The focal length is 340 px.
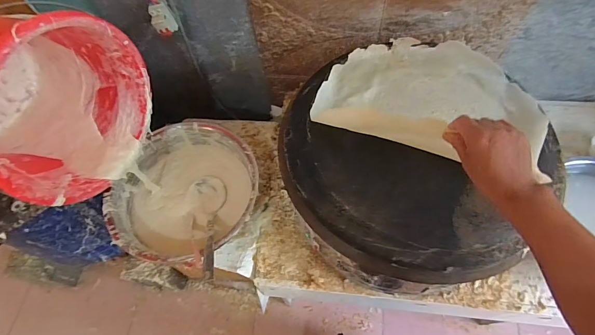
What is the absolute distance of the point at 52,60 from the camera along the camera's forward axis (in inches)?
32.51

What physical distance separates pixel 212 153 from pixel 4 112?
1.641 ft

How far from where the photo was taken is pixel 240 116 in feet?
4.136

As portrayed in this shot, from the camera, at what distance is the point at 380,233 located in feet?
1.973

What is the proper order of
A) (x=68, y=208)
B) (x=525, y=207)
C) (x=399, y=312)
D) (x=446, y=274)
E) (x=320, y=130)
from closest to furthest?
(x=525, y=207)
(x=446, y=274)
(x=320, y=130)
(x=68, y=208)
(x=399, y=312)

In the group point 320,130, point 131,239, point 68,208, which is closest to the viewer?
point 320,130

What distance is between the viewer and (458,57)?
2.488ft

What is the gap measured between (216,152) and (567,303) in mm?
851

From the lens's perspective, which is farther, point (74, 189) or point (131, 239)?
point (131, 239)

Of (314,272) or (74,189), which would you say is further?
(314,272)

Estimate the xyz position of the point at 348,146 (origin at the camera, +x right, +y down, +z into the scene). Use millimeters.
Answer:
(102, -42, 680)

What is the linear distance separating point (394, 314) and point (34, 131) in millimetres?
1306

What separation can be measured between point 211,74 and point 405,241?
864 mm

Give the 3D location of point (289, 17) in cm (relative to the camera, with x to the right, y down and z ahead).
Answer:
(-2.1, -39.1, 88.1)

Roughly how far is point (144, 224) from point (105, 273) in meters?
0.764

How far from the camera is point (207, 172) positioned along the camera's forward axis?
3.176 ft

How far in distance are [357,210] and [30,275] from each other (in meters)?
1.442

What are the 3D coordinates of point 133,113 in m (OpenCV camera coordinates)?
(-0.406, -0.134, 0.833)

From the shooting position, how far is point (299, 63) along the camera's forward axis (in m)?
1.029

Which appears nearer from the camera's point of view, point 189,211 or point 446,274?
point 446,274

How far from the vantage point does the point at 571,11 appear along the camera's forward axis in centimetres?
80.8

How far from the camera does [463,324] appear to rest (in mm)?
1268

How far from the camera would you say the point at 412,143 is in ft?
2.058
